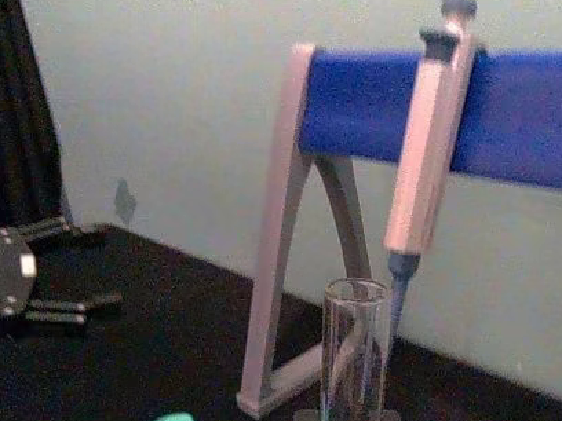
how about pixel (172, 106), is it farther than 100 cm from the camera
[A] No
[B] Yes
[A]
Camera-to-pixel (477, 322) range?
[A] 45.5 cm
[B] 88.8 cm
[A]
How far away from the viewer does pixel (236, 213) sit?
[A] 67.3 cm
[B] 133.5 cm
[A]
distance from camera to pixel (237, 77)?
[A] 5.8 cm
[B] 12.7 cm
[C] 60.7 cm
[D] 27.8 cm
[C]
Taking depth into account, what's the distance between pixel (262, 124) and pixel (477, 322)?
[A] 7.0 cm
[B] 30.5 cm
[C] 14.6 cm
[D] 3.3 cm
[B]
